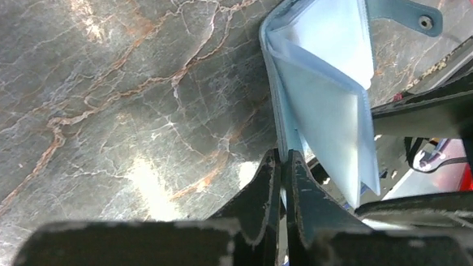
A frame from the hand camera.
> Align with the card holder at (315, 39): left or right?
right
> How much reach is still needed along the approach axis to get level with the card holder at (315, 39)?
79 mm
